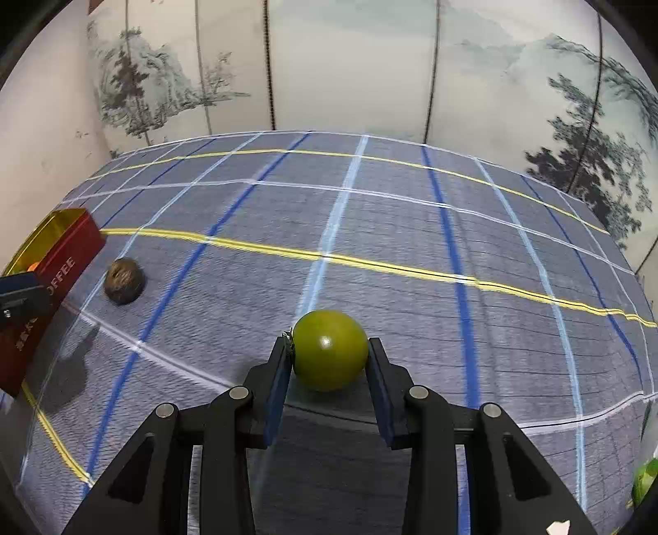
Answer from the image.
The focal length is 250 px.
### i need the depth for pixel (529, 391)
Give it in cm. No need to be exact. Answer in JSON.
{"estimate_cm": 11}

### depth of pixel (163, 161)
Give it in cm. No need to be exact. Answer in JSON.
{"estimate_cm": 38}

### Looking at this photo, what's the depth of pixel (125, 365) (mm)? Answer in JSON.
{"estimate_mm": 122}

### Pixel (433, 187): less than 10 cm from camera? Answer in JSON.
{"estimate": false}

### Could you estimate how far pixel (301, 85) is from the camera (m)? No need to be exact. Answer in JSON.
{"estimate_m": 0.61}

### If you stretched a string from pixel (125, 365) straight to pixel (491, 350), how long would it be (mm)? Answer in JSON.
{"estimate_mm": 240}

